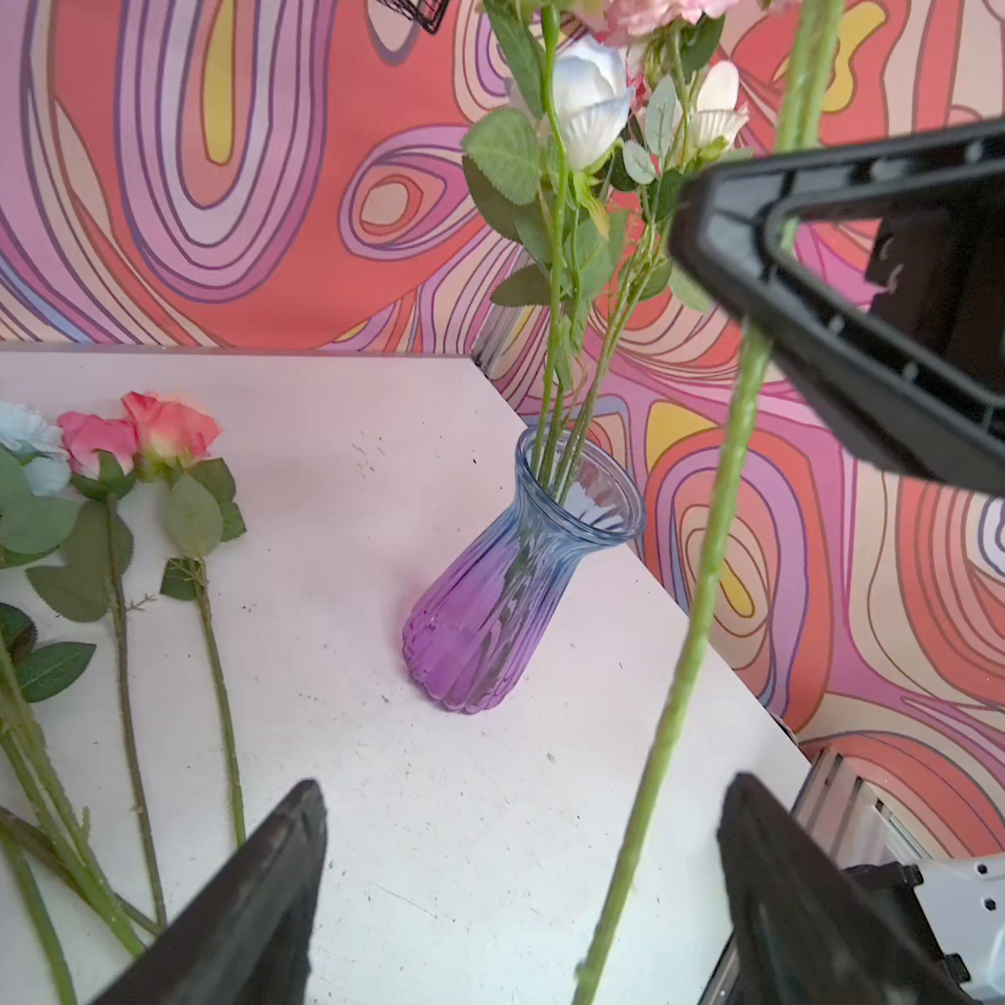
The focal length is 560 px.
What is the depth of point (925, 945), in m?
0.344
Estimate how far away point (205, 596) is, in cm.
41.4
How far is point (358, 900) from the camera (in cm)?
34.7
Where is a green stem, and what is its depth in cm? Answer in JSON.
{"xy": [204, 601], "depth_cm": 41.3}
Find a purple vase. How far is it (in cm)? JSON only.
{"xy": [472, 633], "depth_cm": 41.9}
